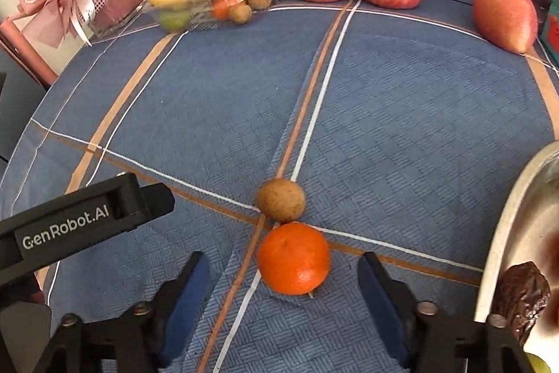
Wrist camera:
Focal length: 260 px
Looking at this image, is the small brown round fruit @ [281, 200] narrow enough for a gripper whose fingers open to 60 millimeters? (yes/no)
Yes
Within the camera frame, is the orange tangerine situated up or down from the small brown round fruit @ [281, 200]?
Down
